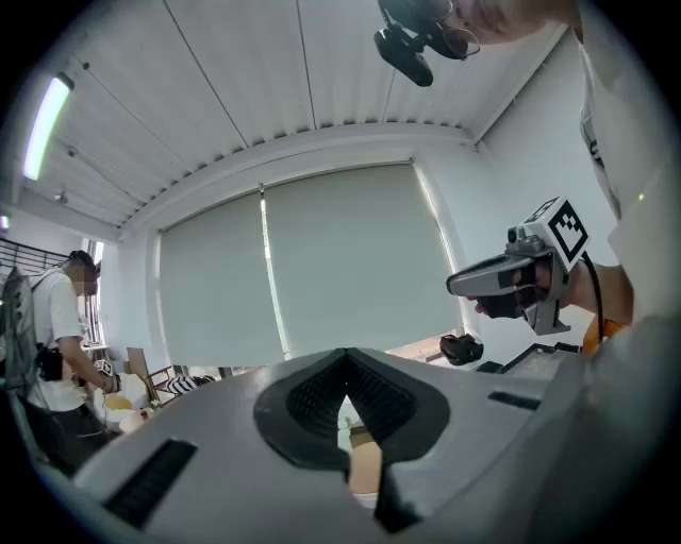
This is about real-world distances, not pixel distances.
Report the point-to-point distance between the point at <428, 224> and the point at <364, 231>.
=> Around 69 cm.
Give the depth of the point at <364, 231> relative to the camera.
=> Around 153 cm.
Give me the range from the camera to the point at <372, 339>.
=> Around 139 cm.
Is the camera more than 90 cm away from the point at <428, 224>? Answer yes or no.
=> Yes.
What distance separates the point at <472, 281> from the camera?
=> Around 16 cm.
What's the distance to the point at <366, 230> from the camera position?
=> Around 154 cm.
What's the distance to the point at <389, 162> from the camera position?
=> Around 164 cm.
